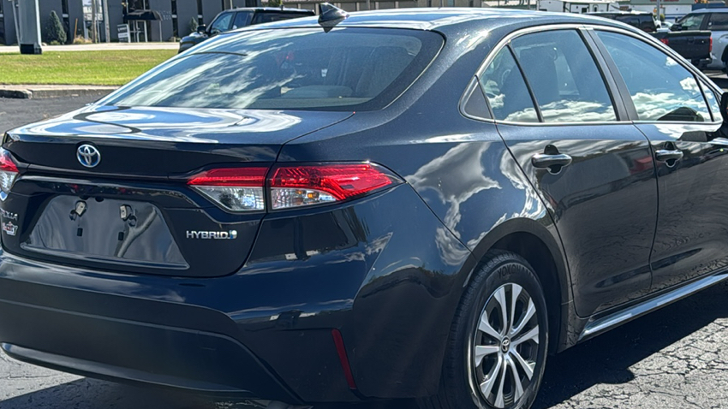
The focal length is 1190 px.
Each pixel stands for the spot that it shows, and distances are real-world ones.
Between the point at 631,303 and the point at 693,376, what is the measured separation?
42 cm

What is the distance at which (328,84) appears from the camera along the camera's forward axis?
14.8ft

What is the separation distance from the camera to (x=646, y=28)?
99.6ft

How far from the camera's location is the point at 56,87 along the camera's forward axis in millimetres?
22561

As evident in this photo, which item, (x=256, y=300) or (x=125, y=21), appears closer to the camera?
(x=256, y=300)

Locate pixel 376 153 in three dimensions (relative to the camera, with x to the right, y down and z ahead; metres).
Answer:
(0.04, -0.17, 4.01)

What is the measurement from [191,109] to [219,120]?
0.30 m

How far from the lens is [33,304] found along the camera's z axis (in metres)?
4.26

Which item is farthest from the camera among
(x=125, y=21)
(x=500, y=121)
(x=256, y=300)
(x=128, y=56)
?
(x=125, y=21)

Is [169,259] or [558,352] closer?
[169,259]

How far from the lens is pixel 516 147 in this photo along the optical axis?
178 inches

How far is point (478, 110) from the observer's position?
4.51 m

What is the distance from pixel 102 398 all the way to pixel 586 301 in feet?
6.88

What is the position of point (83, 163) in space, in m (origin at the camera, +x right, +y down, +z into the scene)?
(-0.95, -0.14, 4.11)

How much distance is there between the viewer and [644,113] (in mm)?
5418

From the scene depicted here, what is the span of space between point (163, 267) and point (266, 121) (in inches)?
24.4

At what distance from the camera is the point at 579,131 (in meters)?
4.91

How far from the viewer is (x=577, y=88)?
16.8 ft

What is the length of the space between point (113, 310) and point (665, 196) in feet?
8.60

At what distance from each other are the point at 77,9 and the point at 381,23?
5970 centimetres

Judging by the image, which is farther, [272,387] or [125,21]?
[125,21]

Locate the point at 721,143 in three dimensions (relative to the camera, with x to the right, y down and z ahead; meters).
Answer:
(1.78, -0.31, 5.84)

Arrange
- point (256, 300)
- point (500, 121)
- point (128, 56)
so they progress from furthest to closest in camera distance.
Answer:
point (128, 56), point (500, 121), point (256, 300)
